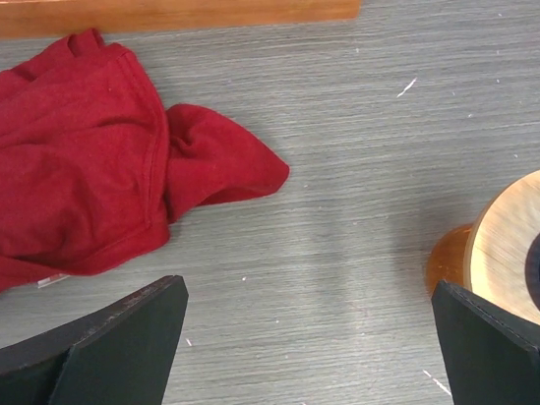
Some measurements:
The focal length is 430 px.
How far away does the wooden disc at (514, 223) sit from the point where this was shot?
Answer: 22.6 centimeters
Which way is the wooden disc at (514, 223) from the fingertips, left or right, and how far?
Answer: Right 11.0 centimeters
